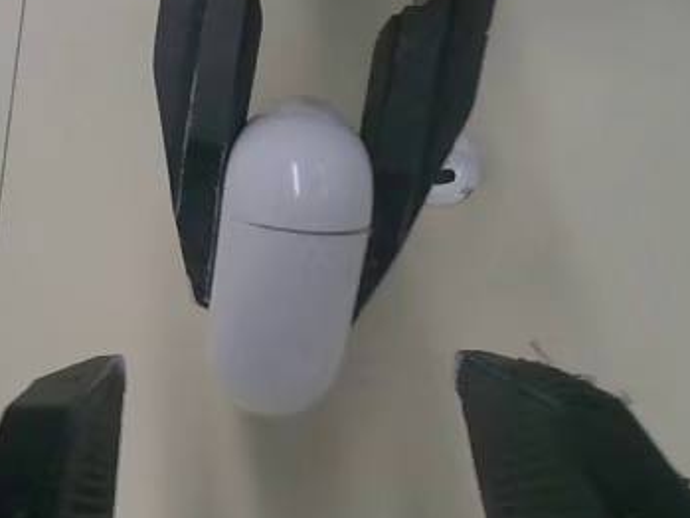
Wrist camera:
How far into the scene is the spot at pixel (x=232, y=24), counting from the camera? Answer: I'd say 117 millimetres.
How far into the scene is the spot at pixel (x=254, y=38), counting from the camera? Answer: I'd say 120 millimetres.
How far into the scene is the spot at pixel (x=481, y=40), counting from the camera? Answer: I'd say 124 millimetres.
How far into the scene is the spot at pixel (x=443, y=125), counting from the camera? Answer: I'd say 122 millimetres.
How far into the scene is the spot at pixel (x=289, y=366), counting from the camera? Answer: I'd say 105 millimetres.
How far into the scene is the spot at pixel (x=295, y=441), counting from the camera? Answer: I'd say 197 millimetres.
